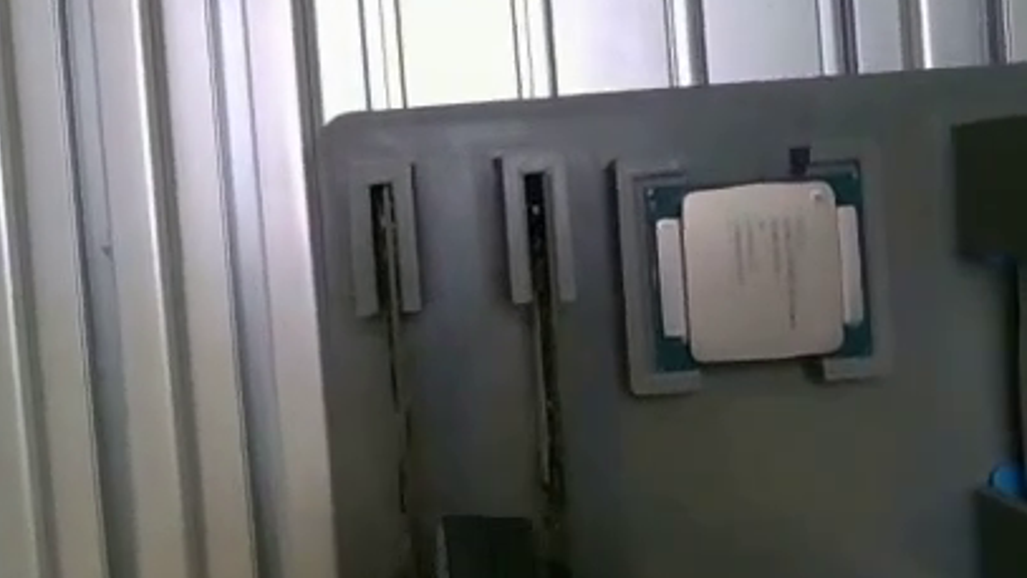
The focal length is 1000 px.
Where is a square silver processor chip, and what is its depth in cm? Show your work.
Position in the image: (760, 243)
Endpoints: (758, 186), (767, 360)
Apparent size = √((767 − 758)² + (360 − 186)²) = 174 px
Actual size ≈ 4.2 cm
Depth = focal length × actual size / apparent size = 1000 × 4.2 / 174 = 24.1 cm
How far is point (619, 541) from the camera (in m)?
0.25
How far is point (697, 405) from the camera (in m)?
0.25
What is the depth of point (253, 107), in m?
0.26
